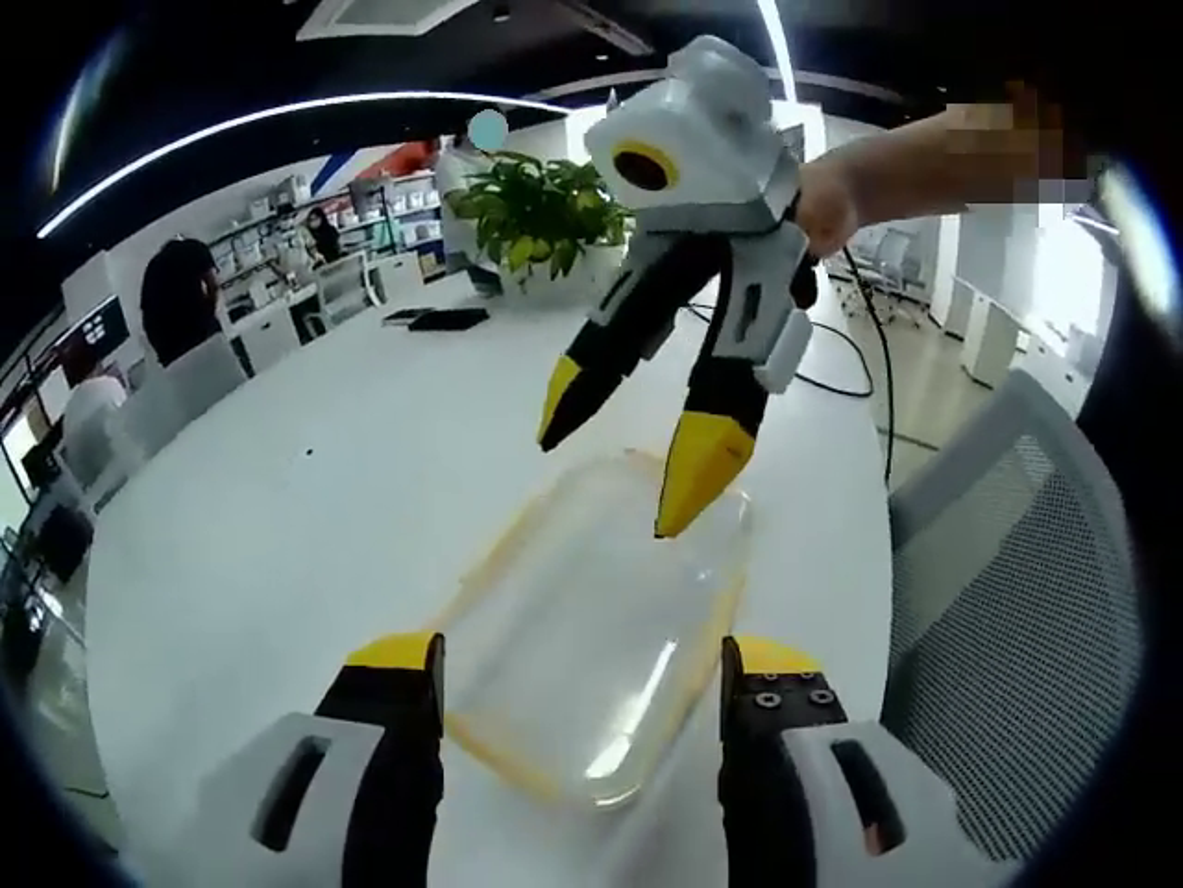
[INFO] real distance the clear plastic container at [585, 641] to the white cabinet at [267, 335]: 300 cm.
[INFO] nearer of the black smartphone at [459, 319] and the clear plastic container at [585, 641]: The clear plastic container.
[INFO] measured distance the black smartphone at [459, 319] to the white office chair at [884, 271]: 425 cm.
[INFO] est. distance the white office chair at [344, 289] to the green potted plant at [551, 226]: 270 cm.
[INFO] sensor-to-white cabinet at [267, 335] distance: 197 cm.
